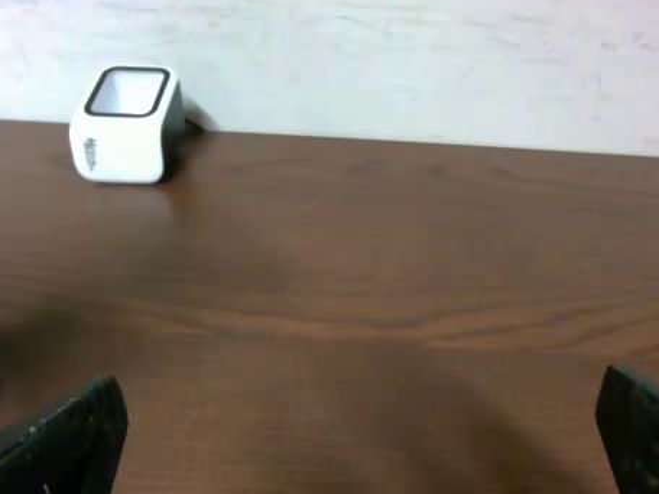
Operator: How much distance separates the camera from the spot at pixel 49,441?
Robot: Approximately 0.074 m.
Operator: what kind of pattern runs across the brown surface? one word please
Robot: woodgrain
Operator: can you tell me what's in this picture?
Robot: a small white device with a dark-framed window sits at the back of a brown table against a pale wall, with dark gripper tips at the bottom corners.
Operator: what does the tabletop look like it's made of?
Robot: brown wood or wood laminate
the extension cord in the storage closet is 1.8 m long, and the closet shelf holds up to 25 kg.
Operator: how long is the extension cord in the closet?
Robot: the extension cord is 1.8 m long.
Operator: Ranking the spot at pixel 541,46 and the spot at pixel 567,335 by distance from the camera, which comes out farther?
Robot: The spot at pixel 541,46, it's more distant.
